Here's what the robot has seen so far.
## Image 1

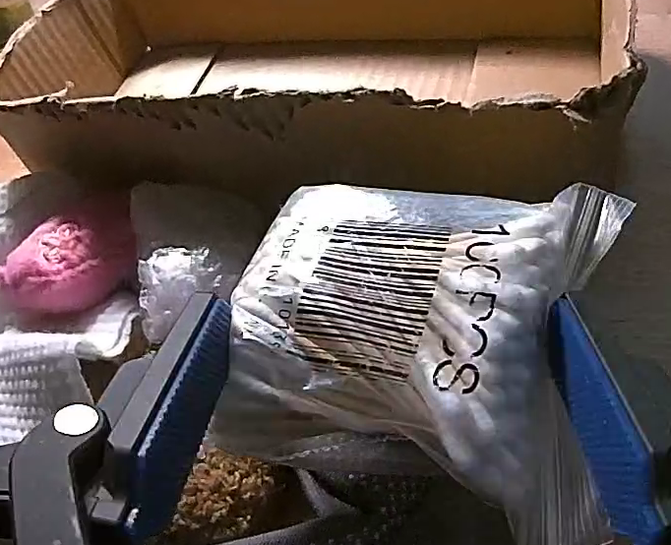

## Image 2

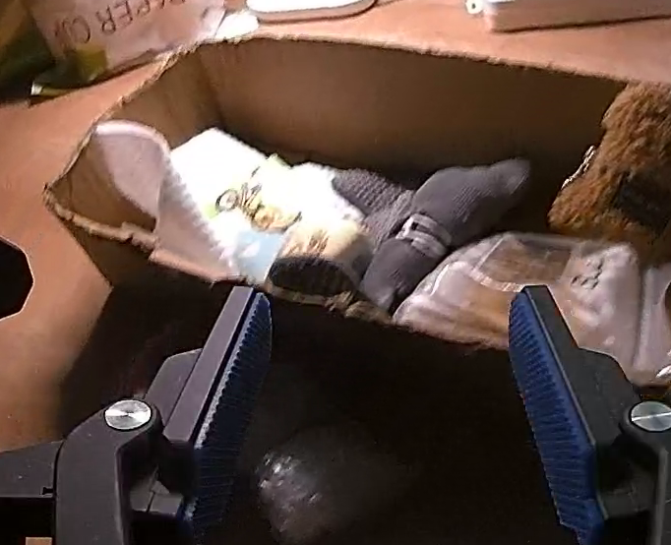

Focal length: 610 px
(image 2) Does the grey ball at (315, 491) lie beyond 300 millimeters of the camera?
no

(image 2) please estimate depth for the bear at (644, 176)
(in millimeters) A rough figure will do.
202 millimeters

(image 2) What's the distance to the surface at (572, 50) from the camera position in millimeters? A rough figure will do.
350 millimeters

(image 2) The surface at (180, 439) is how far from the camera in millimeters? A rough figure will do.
83 millimeters

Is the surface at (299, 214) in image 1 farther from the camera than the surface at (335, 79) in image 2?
no

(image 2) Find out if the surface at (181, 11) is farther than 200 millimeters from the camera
yes

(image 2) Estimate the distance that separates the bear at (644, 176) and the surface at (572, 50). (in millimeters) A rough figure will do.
187 millimeters

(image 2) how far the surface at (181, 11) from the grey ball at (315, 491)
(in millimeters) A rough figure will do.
360 millimeters

